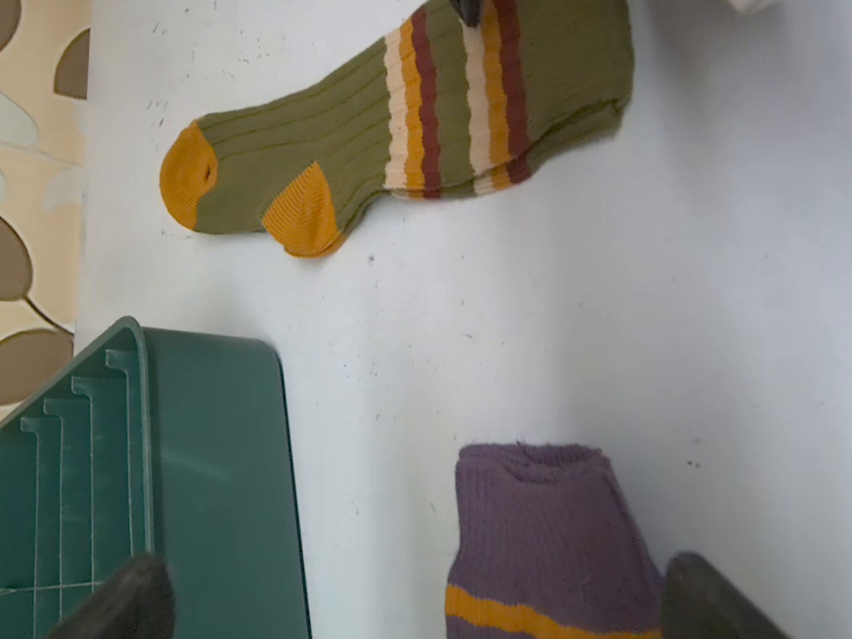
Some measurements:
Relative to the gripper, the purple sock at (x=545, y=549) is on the right.
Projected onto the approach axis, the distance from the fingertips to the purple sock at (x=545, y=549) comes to 0.065 meters.
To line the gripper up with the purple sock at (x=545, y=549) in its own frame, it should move 0.043 meters to the right and 0.074 meters down.
